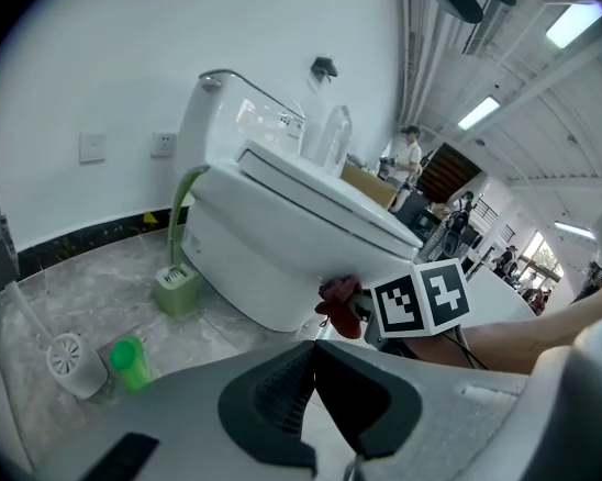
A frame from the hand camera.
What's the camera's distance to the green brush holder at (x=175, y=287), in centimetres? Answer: 35.8 centimetres
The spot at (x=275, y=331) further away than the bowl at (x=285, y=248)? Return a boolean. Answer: True
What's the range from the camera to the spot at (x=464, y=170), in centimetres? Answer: 328.2 centimetres
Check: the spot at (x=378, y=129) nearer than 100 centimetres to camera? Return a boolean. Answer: False
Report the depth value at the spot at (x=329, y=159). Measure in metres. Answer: 1.117 metres
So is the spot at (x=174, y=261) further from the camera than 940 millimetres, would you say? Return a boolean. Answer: False
